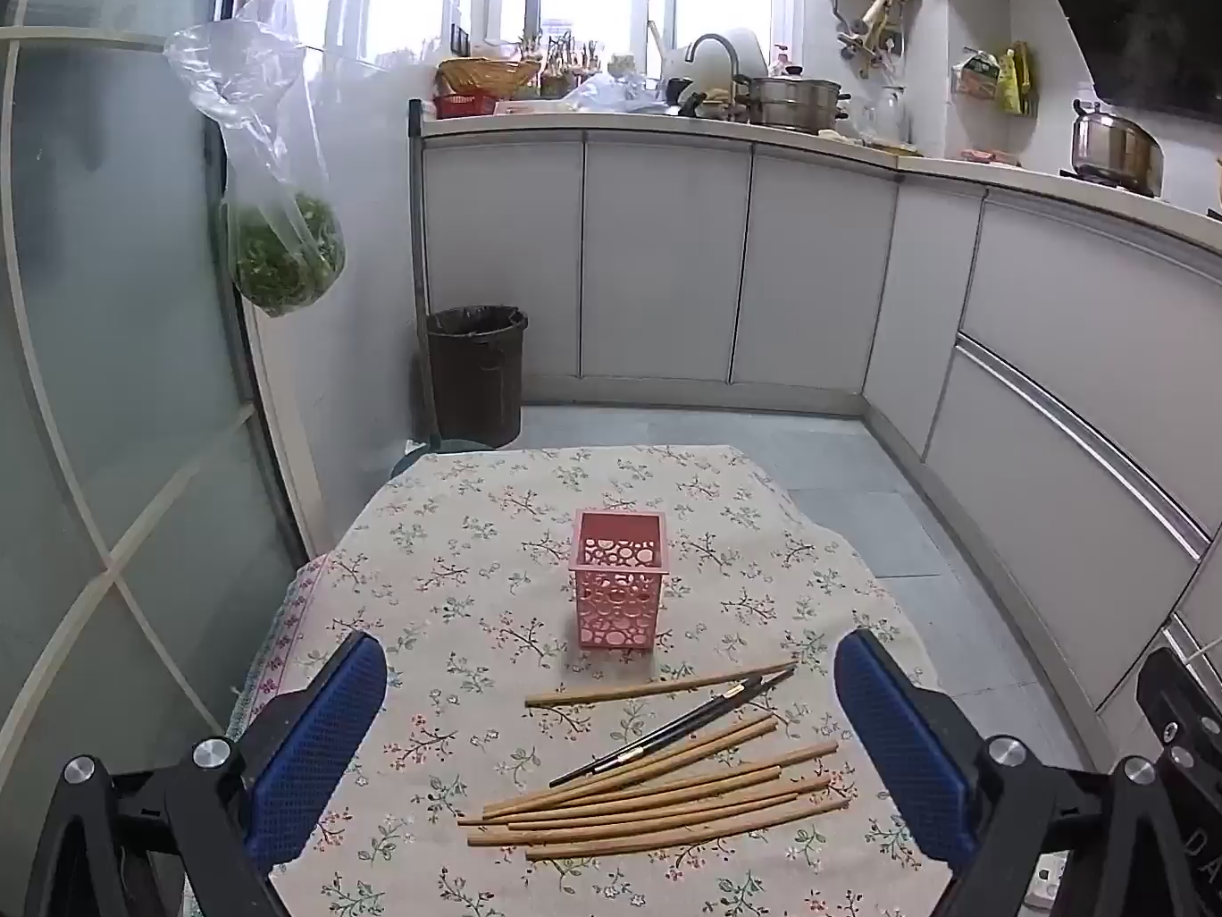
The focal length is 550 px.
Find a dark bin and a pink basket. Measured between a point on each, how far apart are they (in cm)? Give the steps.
Dark bin: at (477, 344), depth ≈ 113.1 cm
Pink basket: at (621, 550), depth ≈ 48.7 cm
Offset across the image ≈ 46.7 cm
Depth offset = 113.1 − 48.7 = 64.4 cm
Distance = √(offset across the image² + depth offset²) = √(46.7² + 64.4²) = 79.6 cm
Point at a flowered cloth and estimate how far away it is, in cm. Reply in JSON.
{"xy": [452, 567], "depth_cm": 55.7}
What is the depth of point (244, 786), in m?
0.061
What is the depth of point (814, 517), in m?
1.116
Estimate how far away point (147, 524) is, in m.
0.313
